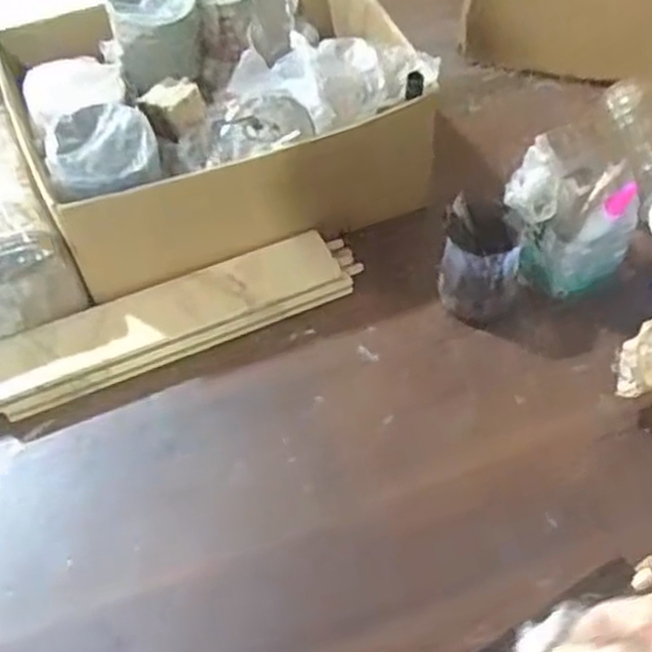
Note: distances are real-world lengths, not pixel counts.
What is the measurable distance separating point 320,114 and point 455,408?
0.25 metres

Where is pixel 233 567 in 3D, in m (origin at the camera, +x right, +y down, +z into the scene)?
(-0.065, 0.169, 0.528)

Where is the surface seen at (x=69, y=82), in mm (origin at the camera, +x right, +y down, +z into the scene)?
(-191, -181, 595)

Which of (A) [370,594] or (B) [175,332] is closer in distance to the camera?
(A) [370,594]

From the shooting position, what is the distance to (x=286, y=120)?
0.60 metres

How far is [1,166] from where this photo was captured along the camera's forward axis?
0.60m

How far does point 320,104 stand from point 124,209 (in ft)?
0.55

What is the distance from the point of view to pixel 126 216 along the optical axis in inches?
23.12

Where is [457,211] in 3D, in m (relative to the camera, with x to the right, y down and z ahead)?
(0.102, -0.089, 0.593)

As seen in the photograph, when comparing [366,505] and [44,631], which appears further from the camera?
[366,505]

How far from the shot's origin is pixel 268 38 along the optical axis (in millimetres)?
684

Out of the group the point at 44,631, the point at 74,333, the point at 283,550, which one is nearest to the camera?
the point at 44,631

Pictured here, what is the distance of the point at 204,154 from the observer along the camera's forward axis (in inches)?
25.21

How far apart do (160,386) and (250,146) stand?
19.6 cm

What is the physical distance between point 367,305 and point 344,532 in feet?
0.65

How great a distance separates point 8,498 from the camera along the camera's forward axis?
540 mm

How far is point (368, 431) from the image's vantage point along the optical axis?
0.57m

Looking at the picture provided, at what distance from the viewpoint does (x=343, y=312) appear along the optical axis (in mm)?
641

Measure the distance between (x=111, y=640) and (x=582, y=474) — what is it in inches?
13.29

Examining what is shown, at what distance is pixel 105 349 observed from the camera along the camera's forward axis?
23.52 inches

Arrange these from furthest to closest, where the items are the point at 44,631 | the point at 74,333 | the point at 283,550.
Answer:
the point at 74,333 → the point at 283,550 → the point at 44,631

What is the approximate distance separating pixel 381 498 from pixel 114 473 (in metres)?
0.19

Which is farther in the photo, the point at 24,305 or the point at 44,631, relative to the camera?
the point at 24,305
